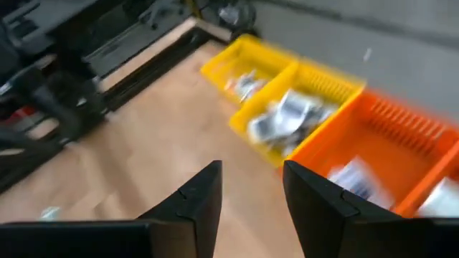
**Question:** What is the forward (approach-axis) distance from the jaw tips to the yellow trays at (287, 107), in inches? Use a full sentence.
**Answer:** Along where the gripper points, the separation between its tips and the yellow trays at (287, 107) is 8.6 inches.

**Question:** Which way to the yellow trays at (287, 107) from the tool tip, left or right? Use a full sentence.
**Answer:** Relative to the gripper, the yellow trays at (287, 107) is on the right.

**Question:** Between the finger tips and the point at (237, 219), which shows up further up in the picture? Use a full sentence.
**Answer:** The finger tips are further up in the picture.

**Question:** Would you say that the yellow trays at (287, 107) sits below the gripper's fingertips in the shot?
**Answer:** No.

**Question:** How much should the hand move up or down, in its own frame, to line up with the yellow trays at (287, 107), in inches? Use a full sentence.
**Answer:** The up/down offset of the yellow trays at (287, 107) from the tool axis, in gripper coordinates, is 1.2 inches down.

